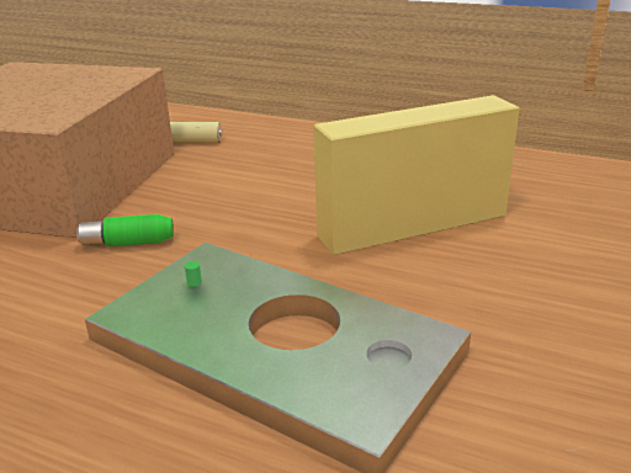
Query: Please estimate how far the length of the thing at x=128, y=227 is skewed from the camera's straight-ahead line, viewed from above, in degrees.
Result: Approximately 85°
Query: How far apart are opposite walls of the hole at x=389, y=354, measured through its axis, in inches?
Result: Approximately 0.6 inches
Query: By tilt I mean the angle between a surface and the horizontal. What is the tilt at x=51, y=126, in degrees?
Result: Approximately 1°
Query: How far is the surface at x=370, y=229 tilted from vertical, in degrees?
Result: Approximately 0°
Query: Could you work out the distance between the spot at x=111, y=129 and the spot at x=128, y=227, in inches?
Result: Approximately 2.6 inches
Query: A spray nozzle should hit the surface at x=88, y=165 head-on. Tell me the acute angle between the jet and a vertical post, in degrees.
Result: Approximately 90°
